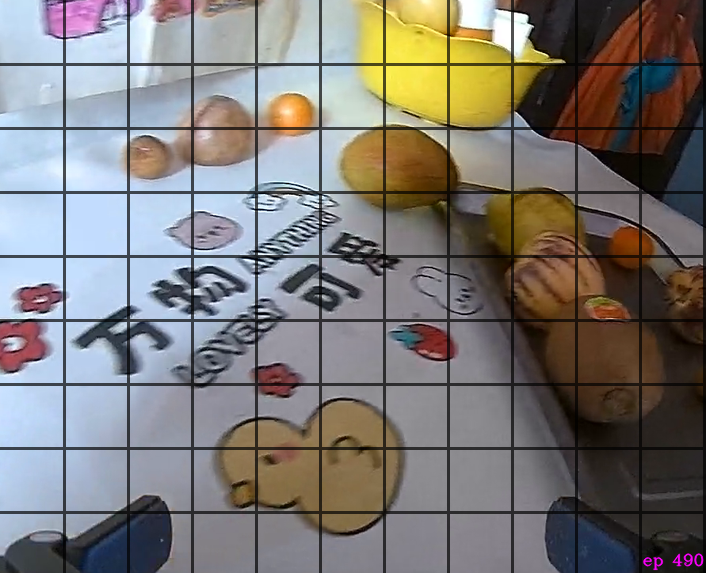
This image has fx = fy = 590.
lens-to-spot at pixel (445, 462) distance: 0.209 m
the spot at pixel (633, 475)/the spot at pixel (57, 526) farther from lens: the spot at pixel (633, 475)
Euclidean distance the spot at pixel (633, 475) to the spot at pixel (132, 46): 0.374 m
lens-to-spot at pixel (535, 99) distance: 0.871 m
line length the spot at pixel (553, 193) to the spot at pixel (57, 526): 0.306 m
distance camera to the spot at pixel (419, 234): 0.357 m
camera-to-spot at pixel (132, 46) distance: 0.340 m
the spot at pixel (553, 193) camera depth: 0.334 m
